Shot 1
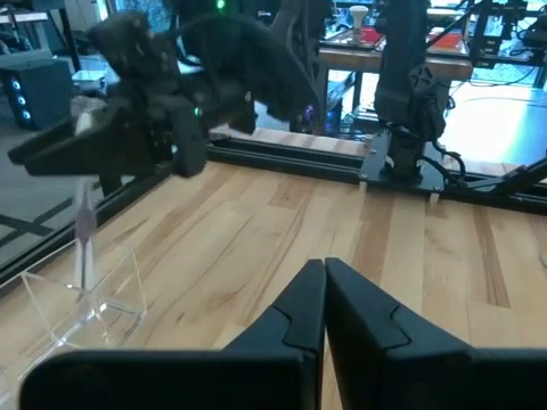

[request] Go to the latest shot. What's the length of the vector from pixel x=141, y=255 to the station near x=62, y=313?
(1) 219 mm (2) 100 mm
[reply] (2) 100 mm
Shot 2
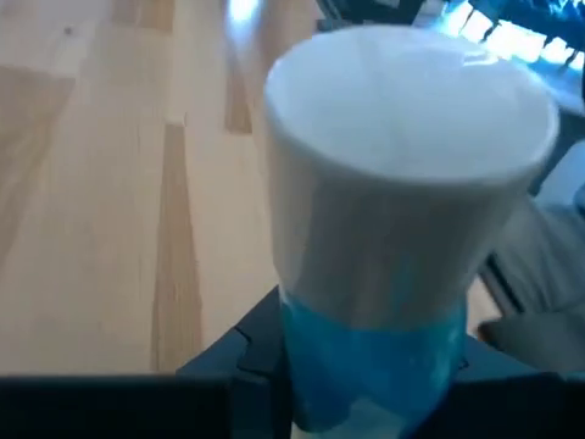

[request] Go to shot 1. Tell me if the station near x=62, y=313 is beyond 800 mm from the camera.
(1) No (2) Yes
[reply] (1) No
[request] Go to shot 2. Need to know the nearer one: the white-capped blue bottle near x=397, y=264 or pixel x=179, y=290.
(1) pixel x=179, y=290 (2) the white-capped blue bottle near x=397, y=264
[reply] (2) the white-capped blue bottle near x=397, y=264
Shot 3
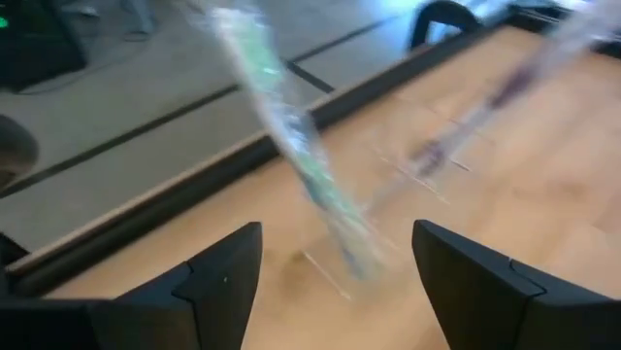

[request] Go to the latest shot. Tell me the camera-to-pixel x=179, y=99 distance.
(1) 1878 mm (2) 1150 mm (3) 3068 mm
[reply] (1) 1878 mm
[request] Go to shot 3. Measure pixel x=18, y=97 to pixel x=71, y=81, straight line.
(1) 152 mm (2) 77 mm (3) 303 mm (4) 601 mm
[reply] (3) 303 mm
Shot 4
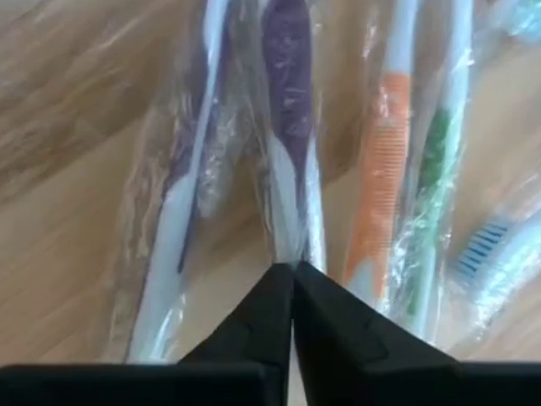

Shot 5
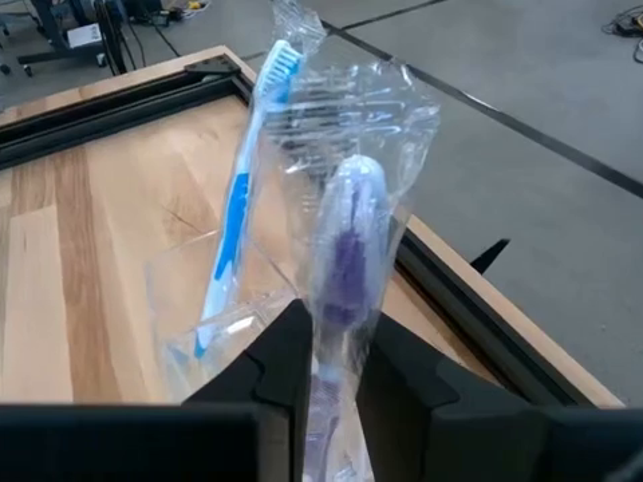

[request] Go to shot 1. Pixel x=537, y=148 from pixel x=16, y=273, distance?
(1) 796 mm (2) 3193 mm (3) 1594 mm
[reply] (2) 3193 mm
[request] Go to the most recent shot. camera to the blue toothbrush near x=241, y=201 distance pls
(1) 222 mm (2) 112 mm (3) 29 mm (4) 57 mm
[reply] (1) 222 mm
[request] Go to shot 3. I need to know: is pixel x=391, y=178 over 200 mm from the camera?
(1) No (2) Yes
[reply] (2) Yes
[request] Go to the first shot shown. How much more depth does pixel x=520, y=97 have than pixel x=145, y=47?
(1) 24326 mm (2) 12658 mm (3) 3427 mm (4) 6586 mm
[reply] (3) 3427 mm
